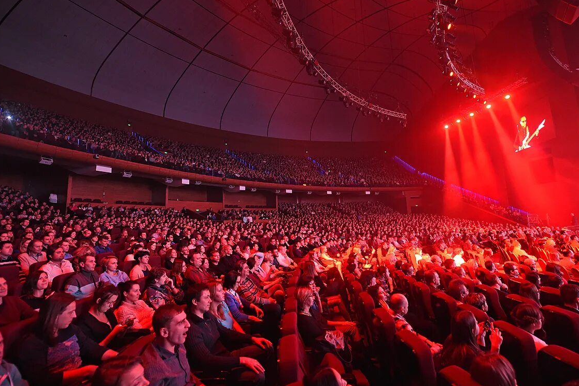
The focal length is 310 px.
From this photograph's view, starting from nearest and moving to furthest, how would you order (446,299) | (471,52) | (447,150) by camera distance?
1. (446,299)
2. (471,52)
3. (447,150)

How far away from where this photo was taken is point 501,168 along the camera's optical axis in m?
18.6

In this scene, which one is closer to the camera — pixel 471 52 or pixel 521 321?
pixel 521 321

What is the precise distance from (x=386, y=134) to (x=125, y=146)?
21274 mm

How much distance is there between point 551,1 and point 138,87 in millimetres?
17203

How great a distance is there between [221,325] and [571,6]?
10.8 metres

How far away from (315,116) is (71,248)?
1965cm

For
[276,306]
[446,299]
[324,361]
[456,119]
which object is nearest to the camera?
[324,361]

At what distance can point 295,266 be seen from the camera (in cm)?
919

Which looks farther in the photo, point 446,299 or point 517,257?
point 517,257

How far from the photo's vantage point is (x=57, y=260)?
4.75m

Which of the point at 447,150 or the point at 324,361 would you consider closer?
the point at 324,361

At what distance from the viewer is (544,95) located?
14.8 metres

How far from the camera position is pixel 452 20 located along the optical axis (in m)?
8.75

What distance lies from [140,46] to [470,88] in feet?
50.1

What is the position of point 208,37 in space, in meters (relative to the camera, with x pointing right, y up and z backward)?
(-3.75, 7.27, -14.25)

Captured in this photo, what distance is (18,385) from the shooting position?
1713mm

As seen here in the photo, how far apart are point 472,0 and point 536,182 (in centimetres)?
1032

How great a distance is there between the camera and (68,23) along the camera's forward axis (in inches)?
472

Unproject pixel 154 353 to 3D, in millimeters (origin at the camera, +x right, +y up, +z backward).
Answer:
(-829, -983, -1947)

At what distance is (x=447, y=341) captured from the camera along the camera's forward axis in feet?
7.94

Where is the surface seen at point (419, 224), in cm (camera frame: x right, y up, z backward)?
(813, -195, -1886)

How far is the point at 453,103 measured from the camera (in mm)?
19365
